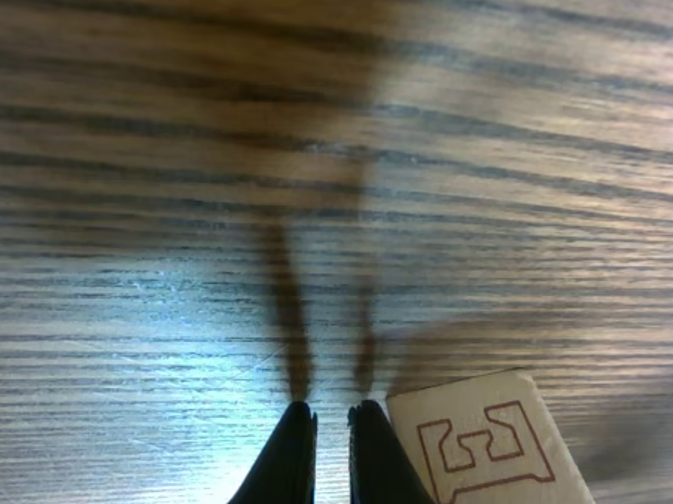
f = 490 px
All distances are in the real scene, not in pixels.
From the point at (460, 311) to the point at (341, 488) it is 7 cm.
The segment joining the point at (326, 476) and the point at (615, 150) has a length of 10 cm.
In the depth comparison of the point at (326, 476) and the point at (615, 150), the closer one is the point at (615, 150).
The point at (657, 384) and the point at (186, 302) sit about 11 cm from each other.
